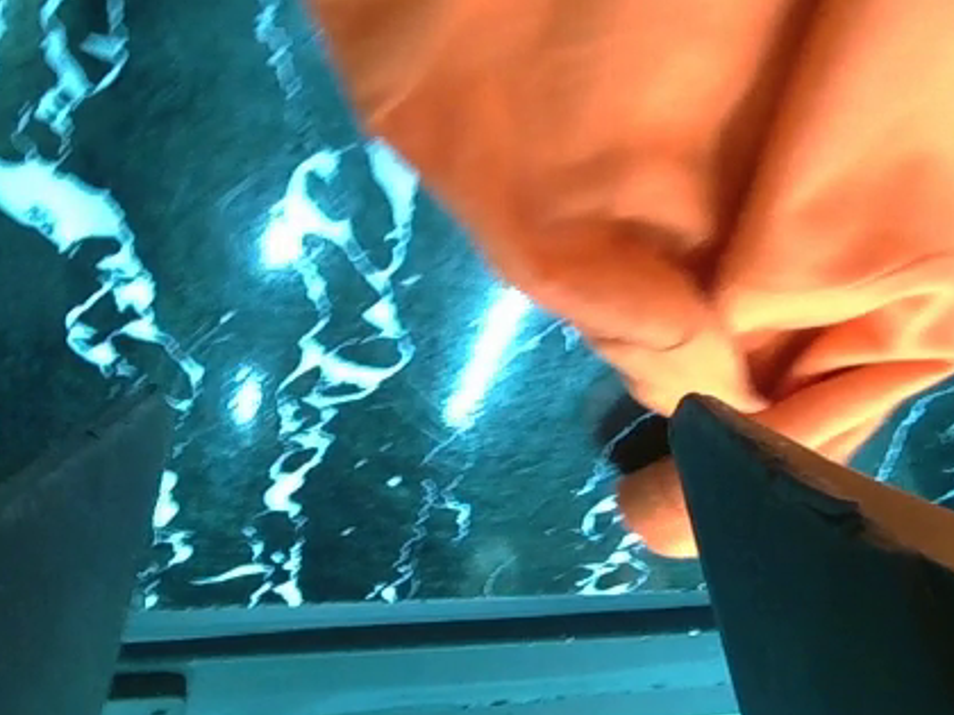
Q1. In the photo, does the orange t-shirt at (759, 41) appear to the left of the hand?
A1. no

Q2. From the fingertips, how far forward (along the gripper axis) is the orange t-shirt at (759, 41)? Round it. Tell me briefly.
A2. Close to 5 cm.

